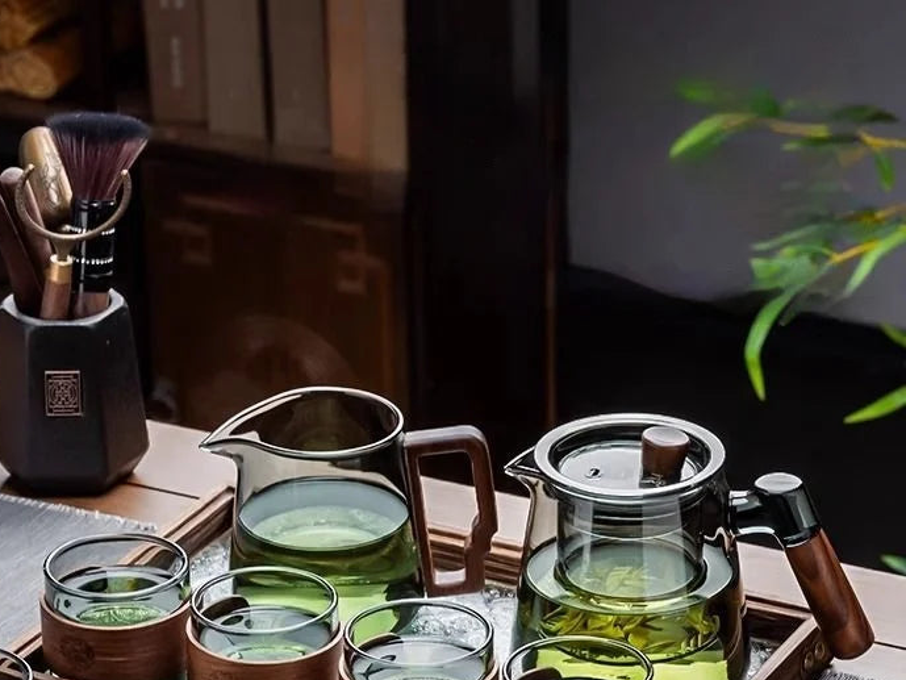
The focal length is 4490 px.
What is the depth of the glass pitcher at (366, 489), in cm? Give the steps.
Edges: (200, 446), (489, 448)
Physical span: about 14.0 cm
Apparent span = sqrt((489 - 200)^2 + (448 - 446)^2) = 289 px
Distance from the camera = focal length * physical span / apparent span = 4490 * 14.0 / 289 = 217.5 cm
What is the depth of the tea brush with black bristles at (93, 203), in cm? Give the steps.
Edges: (95, 111), (98, 307)
Physical span: about 10.3 cm
Apparent span = sqrt((98 - 95)^2 + (307 - 111)^2) = 196 px
Distance from the camera = focal length * physical span / apparent span = 4490 * 10.3 / 196 = 236.0 cm
